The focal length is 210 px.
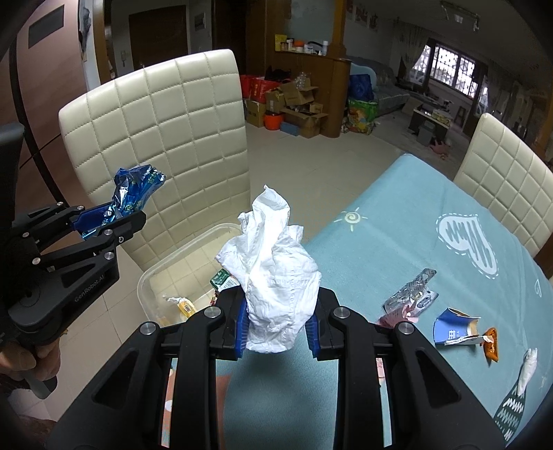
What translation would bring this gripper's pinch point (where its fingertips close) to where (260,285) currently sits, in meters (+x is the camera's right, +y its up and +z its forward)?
(-0.008, 0.011, -0.046)

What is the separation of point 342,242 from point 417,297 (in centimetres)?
11.7

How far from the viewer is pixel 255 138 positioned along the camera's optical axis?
202.6cm

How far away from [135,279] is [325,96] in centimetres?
220.1

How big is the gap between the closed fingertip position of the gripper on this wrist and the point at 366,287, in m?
0.135

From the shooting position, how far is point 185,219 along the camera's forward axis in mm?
519

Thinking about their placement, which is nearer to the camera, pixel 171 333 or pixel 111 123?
pixel 171 333

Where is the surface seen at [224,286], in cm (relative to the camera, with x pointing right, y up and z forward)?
(-11.7, -14.4, 45.8)

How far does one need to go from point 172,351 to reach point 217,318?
0.075 ft

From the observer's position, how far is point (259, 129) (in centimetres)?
217.9

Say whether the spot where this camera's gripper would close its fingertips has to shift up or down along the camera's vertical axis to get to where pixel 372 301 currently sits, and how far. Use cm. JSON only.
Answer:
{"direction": "down", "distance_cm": 4.9}

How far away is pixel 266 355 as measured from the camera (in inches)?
6.59

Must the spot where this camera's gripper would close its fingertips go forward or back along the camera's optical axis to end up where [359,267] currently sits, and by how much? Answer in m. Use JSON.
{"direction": "forward", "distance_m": 0.102}

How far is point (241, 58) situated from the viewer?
8.498 ft

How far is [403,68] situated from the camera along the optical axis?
141.27 inches

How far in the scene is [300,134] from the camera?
2.091 metres

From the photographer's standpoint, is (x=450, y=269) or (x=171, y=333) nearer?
(x=171, y=333)

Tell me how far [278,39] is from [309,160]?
1.513m

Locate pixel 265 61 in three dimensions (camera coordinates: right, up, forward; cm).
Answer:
(-11.4, 180.4, 190.3)

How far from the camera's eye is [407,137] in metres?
2.356

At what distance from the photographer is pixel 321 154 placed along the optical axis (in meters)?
1.852

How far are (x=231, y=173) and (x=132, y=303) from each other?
3.059 feet

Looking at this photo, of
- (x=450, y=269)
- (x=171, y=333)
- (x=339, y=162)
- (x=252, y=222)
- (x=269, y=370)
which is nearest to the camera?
(x=171, y=333)

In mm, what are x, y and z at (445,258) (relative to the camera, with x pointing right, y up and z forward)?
(246, -52, 235)

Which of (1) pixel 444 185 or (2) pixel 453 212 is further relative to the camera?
(1) pixel 444 185

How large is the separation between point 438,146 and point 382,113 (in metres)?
1.038

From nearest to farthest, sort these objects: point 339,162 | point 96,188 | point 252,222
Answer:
point 252,222, point 96,188, point 339,162
